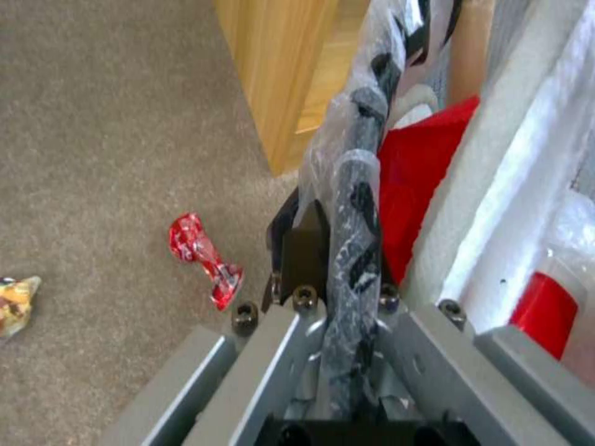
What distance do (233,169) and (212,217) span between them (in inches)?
3.04

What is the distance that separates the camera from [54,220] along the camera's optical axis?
0.414m

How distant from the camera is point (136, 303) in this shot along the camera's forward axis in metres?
0.410

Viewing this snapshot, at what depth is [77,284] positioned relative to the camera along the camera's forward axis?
39.8cm

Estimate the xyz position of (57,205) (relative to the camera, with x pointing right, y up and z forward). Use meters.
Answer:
(-0.336, 0.020, 0.422)

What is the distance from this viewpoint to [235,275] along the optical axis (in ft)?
1.359

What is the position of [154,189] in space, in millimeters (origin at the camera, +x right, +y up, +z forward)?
(-220, 41, 468)

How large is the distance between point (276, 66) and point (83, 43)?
351 mm

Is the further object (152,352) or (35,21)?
(35,21)

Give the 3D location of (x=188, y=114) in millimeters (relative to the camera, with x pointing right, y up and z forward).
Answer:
(-188, 145, 527)

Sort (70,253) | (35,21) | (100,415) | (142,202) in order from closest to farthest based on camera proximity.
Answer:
(100,415) < (70,253) < (142,202) < (35,21)

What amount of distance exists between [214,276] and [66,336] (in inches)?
7.46

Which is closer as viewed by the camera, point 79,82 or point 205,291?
point 205,291

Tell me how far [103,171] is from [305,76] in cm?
32.1

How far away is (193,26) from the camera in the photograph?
1.949 ft

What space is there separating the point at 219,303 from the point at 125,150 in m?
0.247

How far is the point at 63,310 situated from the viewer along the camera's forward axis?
15.12 inches

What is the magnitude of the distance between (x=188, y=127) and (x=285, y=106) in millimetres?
186

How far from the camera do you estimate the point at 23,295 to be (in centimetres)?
36.1

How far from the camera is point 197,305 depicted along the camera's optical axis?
0.431 meters

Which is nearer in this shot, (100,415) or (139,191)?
(100,415)

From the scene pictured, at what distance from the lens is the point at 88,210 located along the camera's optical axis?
1.416 ft

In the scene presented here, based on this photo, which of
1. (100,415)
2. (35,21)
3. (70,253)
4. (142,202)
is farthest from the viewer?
(35,21)
